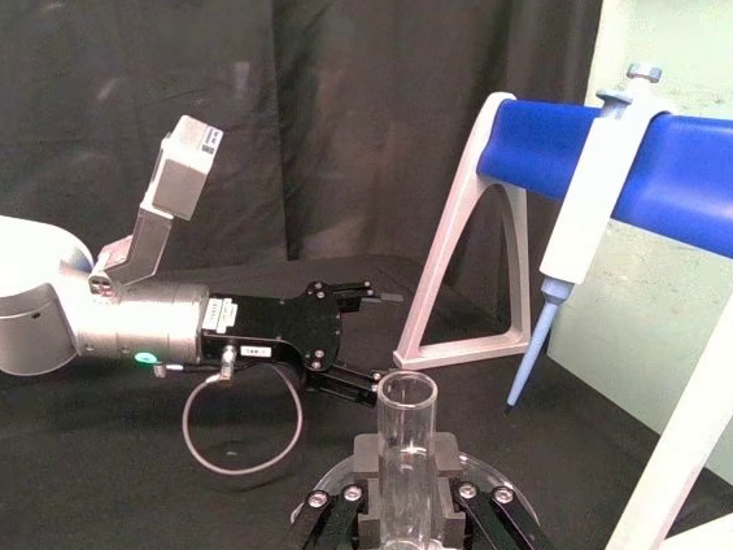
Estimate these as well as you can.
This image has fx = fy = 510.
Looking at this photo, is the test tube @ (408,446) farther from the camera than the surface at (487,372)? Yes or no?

no

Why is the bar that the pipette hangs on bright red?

It's actually blue, not red.

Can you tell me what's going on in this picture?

A gripper holds a clear glass tube upright in front of another robot arm with a black gripper, while a pipette hangs on a stand to the right against dark curtains.

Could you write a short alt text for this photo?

Two robot grippers, a clear glass tube and a hanging pipette on a black-covered surface.

